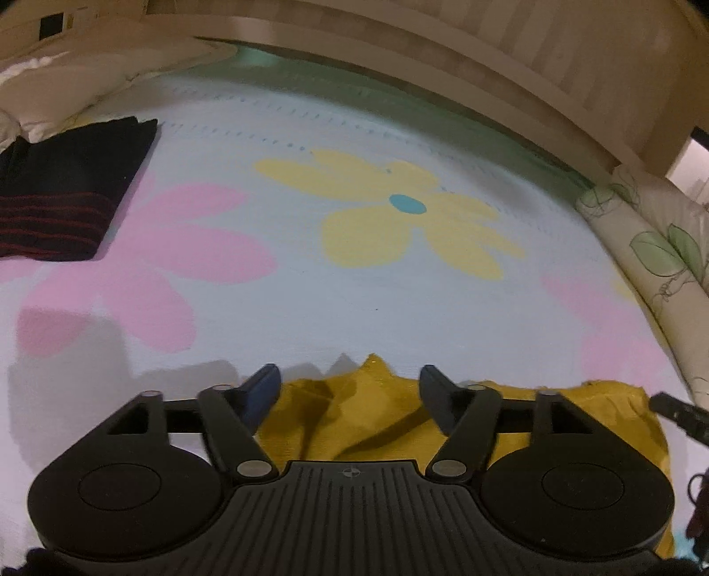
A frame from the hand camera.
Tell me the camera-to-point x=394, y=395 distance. 181 mm.
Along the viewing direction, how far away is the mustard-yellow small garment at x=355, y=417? 163 mm.
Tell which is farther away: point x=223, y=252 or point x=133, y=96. The more distant is point x=133, y=96.
